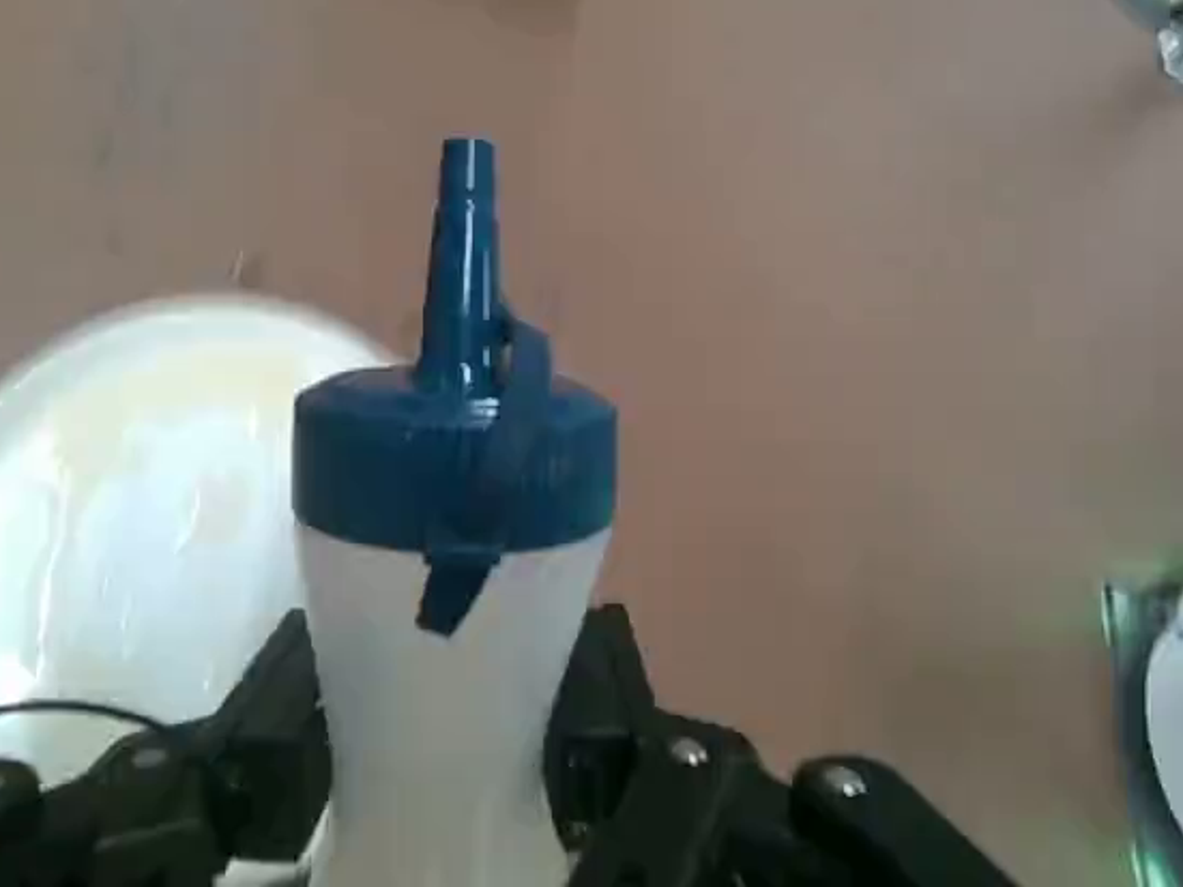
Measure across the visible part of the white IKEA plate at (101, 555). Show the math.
Actual size ≈ 13.8 cm
Edge pixels: (56, 697), (205, 296)
Size in pixels = √((205 − 56)² + (697 − 296)²) = 428 px
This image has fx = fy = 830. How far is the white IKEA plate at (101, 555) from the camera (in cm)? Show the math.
Depth = focal length × actual size ÷ size in pixels = 830 × 13.8 ÷ 428 = 26.8 cm
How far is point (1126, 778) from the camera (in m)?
0.474
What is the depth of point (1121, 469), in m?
0.561
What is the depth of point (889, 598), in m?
0.428
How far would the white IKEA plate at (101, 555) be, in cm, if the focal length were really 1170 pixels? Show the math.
Depth = focal length × actual size ÷ size in pixels = 1170 × 13.8 ÷ 428 = 37.7 cm
